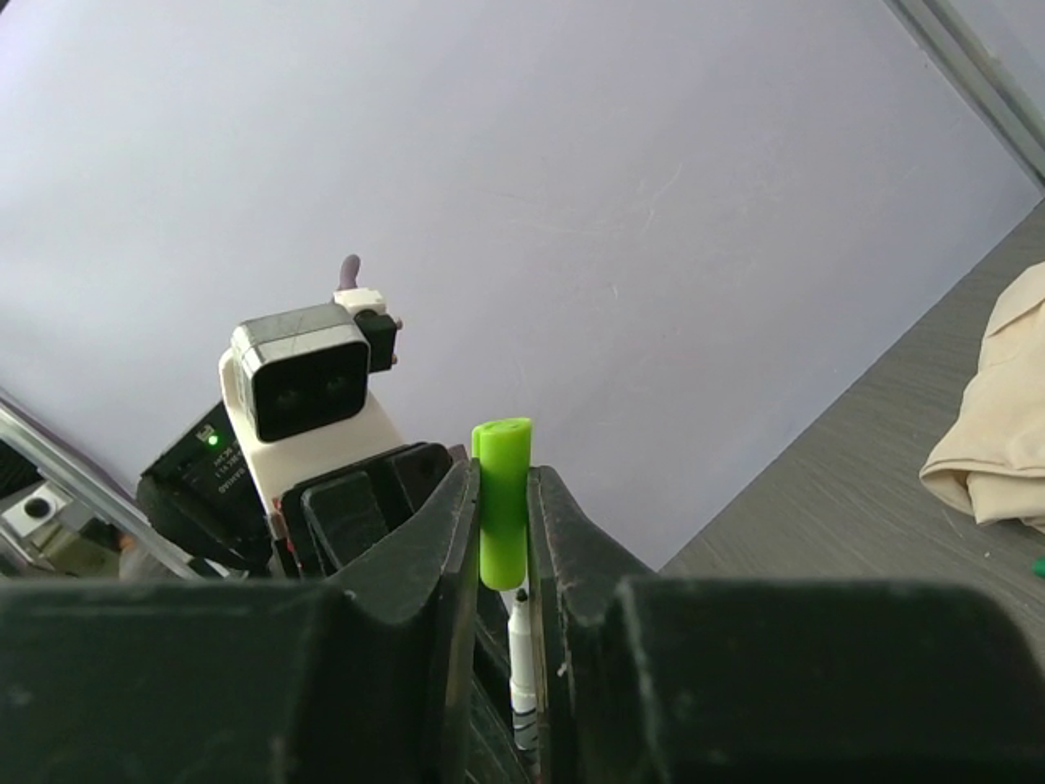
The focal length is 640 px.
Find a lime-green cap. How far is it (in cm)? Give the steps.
Position in the image: (498, 441)
Edges: (502, 420), (502, 590)
Size in pixels = 590 - 420 = 170 px
True size ≈ 4.1 cm
Distance = focal length × true size / size in pixels = 640 × 4.1 / 170 = 15.4 cm
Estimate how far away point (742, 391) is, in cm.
77.5
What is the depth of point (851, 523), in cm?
55.3
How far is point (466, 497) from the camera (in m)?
0.117
